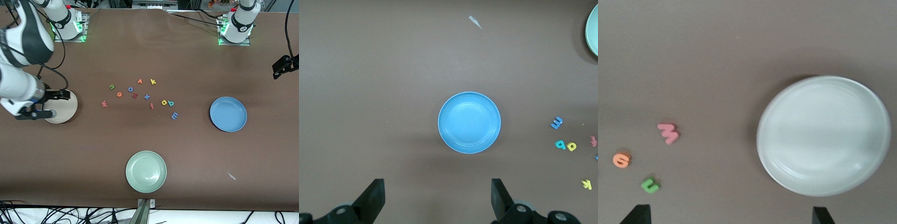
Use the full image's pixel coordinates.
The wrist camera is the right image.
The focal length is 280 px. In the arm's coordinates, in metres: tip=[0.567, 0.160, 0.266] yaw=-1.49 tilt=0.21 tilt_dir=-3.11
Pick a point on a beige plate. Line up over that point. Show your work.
Beige plate: at (824, 134)
Where the gripper would land: (744, 95)
Error right in the picture: about 0.124 m
Error up in the picture: about -0.065 m
Picture right, in the arm's axes = (cos(yaw), sin(yaw)) = (cos(-1.49), sin(-1.49)) = (0.081, -0.997)
Picture up, in the arm's axes = (-sin(yaw), cos(yaw)) = (0.997, 0.081)
Move = error right * picture right + error up * picture up = 0.124 * (0.081, -0.997) + (-0.065) * (0.997, 0.081) = (-0.055, -0.129) m
New position = tip + move = (0.567, 0.160) + (-0.055, -0.129) = (0.512, 0.031) m
Length of the move = sqrt((-0.055)^2 + (-0.129)^2) = 0.140 m
Lined up already (within 0.02 m)? 0.140 >= 0.02, so no
